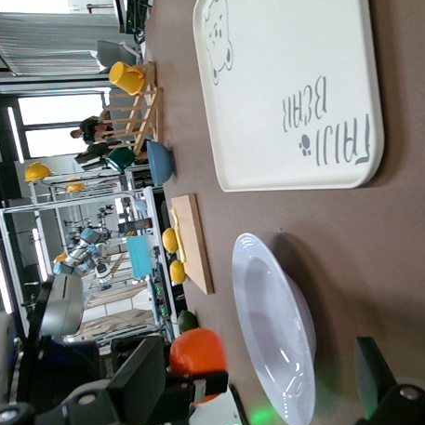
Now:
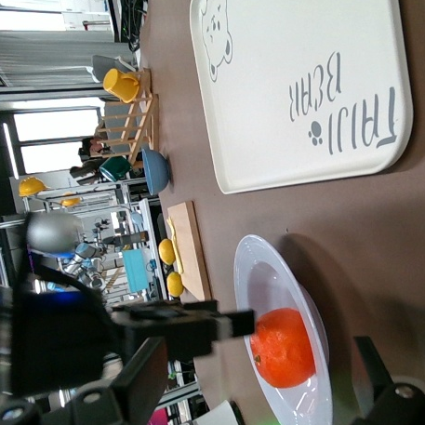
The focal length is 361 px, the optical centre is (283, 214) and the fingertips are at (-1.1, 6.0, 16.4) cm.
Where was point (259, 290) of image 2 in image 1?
[255, 283]
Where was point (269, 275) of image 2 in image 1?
[263, 270]
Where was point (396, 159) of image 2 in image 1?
[370, 177]
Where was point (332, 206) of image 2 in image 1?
[319, 212]
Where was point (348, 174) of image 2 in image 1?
[331, 186]
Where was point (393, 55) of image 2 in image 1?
[368, 86]
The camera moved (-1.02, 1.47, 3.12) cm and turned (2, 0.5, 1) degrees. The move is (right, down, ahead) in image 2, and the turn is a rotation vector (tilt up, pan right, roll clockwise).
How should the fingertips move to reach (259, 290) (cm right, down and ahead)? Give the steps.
Match in image 1: (255, 283)
Lens distortion: small
With the camera's turn undone = (255, 283) rotated by (-2, -0.5, -1) degrees = (253, 297)
Parallax in y = 297 - 290 = 7 px, too small to triangulate
Estimated depth: about 42.6 cm
Right of the camera = (x - centre x) * depth / focal length = (259 - 283) * 42.6 / 361 = -2.8 cm
Down from the camera = (y - centre y) * depth / focal length = (290 - 214) * 42.6 / 361 = 9.0 cm
Offset = (right, down, depth) - fingertips = (-2.8, 9.0, 42.6) - (-1.1, 6.0, 16.4) = (-1.7, 3.0, 26.2) cm
Would the fingertips close on that exact spot? no
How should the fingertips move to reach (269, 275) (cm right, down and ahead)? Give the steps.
Match in image 1: (263, 270)
Lens distortion: small
With the camera's turn undone = (263, 270) rotated by (-2, -0.5, -1) degrees = (261, 283)
Parallax in x = 261 - 269 = -8 px, too small to triangulate
Estimated depth: about 39.8 cm
Right of the camera = (x - centre x) * depth / focal length = (269 - 283) * 39.8 / 361 = -1.5 cm
Down from the camera = (y - centre y) * depth / focal length = (275 - 214) * 39.8 / 361 = 6.7 cm
Offset = (right, down, depth) - fingertips = (-1.5, 6.7, 39.8) - (-1.1, 6.0, 16.4) = (-0.4, 0.7, 23.4) cm
Would the fingertips close on that exact spot? no
